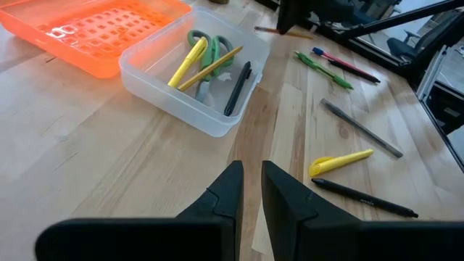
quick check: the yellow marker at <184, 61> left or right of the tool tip Pretty sure it's left.
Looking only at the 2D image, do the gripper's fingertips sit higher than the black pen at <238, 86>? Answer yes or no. No.
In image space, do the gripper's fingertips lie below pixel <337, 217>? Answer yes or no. No.
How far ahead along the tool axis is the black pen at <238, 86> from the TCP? 8.8 in in the pointing direction.
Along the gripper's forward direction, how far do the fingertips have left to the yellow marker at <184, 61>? That'd be 8.2 in.
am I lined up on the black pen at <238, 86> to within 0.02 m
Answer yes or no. Yes.
